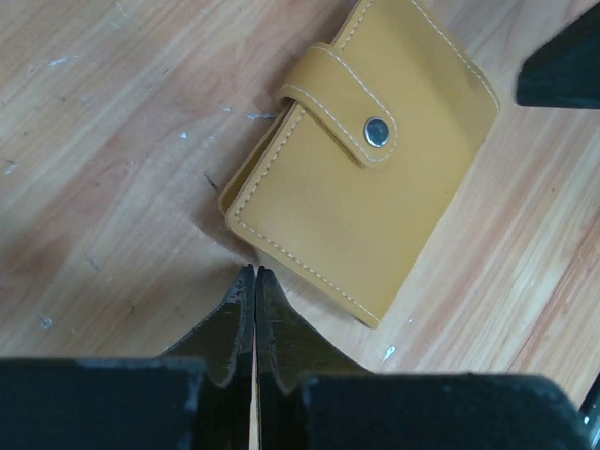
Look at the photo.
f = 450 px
Which sits closer to the camera, pixel (294,235) or pixel (446,172), in this frame?
=> Pixel (294,235).
So how much further back is pixel (587,304) than pixel (265,191), then? (in cm)
=> ~12.0 centimeters.
is pixel (260,132) closer than 19 centimeters to the camera
=> Yes.
Measure how far pixel (234,122) and pixel (587,304) are from each other. (in cm)
=> ~22.2 centimeters.
More than 6 centimeters between the camera and pixel (234,122)?
=> Yes.
